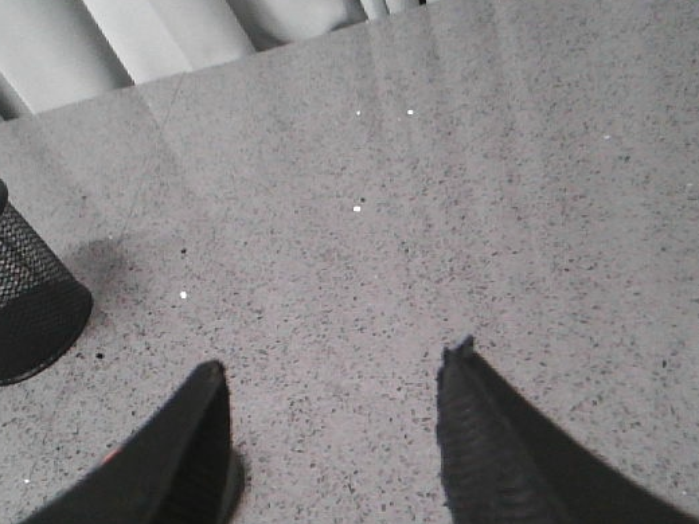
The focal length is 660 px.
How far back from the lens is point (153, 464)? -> About 8 centimeters from the camera.
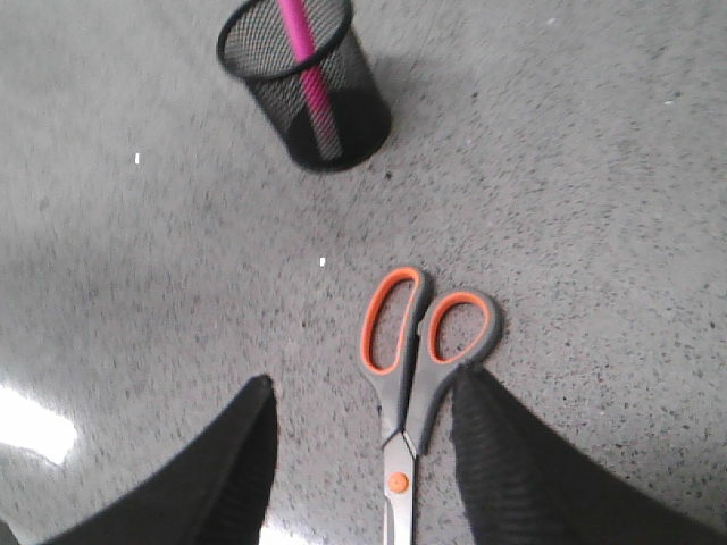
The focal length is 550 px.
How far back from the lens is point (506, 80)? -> About 38 centimeters from the camera.
